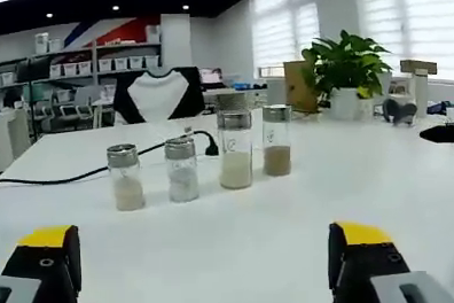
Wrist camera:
### Give your best guess for how wide the seasoning bottle near (235, 123) is.
1) 4.7 centimeters
2) 8.9 centimeters
1)

### I need the actual distance from the lid near (120, 155) to the potted plant near (344, 69), not the on-screen one.
1) 86.2 centimeters
2) 52.3 centimeters
1)

### nearer the camera? the seasoning bottle near (235, 123) or the potted plant
1) the potted plant
2) the seasoning bottle
2)

